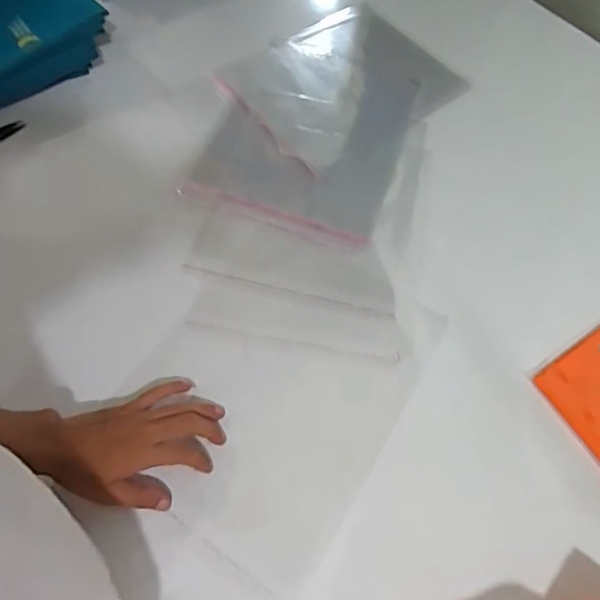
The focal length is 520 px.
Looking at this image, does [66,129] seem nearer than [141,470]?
No

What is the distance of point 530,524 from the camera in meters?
0.624

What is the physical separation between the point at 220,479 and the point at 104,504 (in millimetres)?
118

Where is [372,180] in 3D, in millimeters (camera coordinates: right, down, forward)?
(122, -200, 834)

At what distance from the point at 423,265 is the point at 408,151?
0.213 meters

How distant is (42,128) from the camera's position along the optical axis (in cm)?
87.1

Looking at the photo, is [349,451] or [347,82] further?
[347,82]

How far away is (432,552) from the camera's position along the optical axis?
1.992 ft

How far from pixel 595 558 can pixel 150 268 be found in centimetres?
64.1

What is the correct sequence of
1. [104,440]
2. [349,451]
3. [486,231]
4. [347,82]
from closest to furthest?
[104,440] → [349,451] → [486,231] → [347,82]

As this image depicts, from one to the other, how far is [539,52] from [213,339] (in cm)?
84.5

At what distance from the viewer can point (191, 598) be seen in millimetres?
597

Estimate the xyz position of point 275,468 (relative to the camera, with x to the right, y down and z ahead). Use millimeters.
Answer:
(-23, 186, 657)

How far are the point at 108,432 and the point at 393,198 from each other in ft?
1.662

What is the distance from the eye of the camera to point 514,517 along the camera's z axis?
2.053 feet

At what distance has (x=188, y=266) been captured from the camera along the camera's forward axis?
2.444 feet

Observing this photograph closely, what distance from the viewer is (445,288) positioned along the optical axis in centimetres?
76.6

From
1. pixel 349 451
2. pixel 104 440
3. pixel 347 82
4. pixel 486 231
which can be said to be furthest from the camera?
pixel 347 82

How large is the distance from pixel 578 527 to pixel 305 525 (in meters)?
0.312

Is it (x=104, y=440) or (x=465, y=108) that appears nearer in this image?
(x=104, y=440)

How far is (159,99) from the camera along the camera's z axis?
0.904 meters

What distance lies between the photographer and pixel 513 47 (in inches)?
39.45

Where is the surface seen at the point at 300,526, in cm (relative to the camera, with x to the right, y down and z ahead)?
(0.6, 23.6, 62.5)
